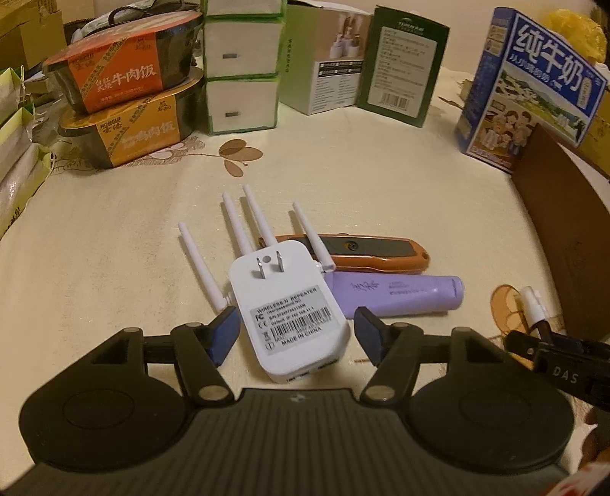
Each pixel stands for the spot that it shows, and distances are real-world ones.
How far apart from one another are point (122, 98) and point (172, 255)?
0.208 meters

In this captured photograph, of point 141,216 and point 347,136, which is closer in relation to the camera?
point 141,216

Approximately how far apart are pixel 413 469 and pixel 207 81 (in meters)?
0.387

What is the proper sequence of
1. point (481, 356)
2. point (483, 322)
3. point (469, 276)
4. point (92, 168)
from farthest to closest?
point (92, 168), point (469, 276), point (483, 322), point (481, 356)

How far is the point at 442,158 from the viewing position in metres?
0.389

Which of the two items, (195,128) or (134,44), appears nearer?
(134,44)

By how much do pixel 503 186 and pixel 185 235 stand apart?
1.514 ft

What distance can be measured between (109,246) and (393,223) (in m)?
0.282

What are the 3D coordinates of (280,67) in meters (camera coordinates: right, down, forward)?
(-0.022, -0.227, 0.321)

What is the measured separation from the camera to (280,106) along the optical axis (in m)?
0.443

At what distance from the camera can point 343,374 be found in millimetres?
177

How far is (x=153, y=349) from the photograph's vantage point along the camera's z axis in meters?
0.085

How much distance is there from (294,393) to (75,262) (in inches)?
10.24

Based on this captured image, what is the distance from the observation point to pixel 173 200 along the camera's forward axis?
274 millimetres

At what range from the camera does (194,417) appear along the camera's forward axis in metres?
0.052

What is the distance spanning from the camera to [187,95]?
0.302 metres

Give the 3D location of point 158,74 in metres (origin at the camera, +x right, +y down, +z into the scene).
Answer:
(-0.160, -0.192, 0.258)

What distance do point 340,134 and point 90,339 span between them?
0.394 m

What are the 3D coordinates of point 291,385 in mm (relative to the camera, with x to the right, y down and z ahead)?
(-4, 93, 168)

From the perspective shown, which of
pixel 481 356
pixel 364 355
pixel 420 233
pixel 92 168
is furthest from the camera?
pixel 92 168

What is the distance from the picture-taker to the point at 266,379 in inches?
6.73

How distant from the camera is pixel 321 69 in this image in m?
0.374

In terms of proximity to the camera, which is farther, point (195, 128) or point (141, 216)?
point (195, 128)
